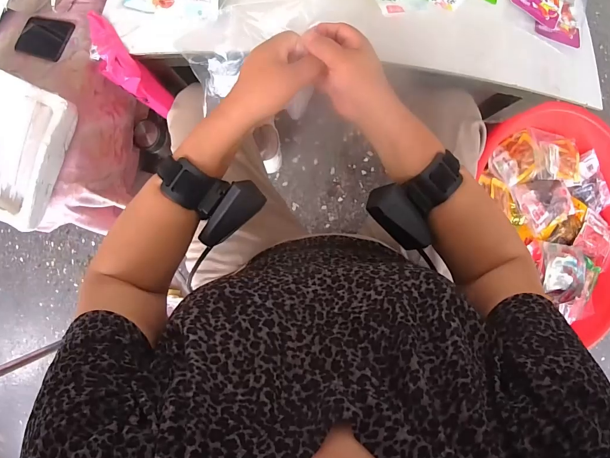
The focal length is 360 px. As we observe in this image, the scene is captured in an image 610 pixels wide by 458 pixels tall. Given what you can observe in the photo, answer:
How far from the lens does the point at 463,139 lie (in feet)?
1.403

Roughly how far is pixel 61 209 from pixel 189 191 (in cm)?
36.1

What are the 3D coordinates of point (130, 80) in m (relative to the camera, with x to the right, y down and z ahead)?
(-0.249, -0.204, 0.436)

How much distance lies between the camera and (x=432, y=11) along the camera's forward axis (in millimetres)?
399

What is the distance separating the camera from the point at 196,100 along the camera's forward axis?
430 millimetres

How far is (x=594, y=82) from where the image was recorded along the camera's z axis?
1.300 ft

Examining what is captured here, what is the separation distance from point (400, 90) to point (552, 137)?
2.005ft

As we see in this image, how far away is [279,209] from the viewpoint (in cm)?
49.8

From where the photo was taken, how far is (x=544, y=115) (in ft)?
2.479

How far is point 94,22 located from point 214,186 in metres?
0.373

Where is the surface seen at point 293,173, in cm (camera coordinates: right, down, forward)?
(-2.9, -13.6, 88.4)

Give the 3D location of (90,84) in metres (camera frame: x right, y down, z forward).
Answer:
(-0.368, -0.237, 0.496)

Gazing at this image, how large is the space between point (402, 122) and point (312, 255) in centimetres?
15.4

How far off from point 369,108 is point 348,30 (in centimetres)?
8.4

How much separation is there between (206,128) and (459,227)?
0.244 m

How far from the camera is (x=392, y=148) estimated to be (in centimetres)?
31.9

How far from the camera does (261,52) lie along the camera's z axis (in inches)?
11.71

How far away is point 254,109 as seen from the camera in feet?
0.988
